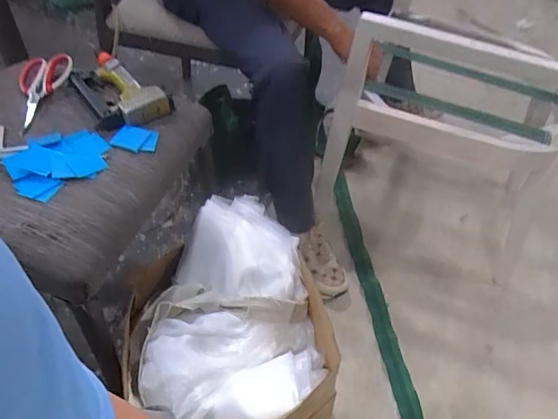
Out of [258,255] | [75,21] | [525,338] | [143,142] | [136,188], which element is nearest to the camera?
[136,188]

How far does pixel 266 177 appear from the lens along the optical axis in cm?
133.1

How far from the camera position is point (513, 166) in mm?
953

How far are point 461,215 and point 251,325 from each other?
31.78 inches

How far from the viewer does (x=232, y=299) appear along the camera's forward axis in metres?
0.803

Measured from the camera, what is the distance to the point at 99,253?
2.128 feet

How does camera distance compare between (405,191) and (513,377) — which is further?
(405,191)

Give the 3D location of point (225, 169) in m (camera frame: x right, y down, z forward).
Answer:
(-0.163, -0.121, 1.401)

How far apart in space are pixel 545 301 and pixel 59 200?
1.133 m

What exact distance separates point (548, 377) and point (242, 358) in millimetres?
720

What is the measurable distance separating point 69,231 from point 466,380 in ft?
2.856

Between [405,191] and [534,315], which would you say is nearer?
[534,315]

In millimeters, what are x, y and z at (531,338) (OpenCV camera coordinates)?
(601, 307, 1100)

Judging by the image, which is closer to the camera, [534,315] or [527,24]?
[534,315]

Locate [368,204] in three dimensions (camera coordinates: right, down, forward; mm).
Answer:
(256, -15, 1324)

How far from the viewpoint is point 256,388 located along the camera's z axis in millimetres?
741

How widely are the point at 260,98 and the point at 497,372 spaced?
82.7 centimetres

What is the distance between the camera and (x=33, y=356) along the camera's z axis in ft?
0.805

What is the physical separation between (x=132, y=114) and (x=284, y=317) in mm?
457

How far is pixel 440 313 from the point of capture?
1129mm

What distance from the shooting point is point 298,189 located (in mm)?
1293

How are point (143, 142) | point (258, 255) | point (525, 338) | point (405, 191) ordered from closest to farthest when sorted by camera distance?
point (143, 142) → point (258, 255) → point (525, 338) → point (405, 191)

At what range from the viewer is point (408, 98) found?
39.53 inches
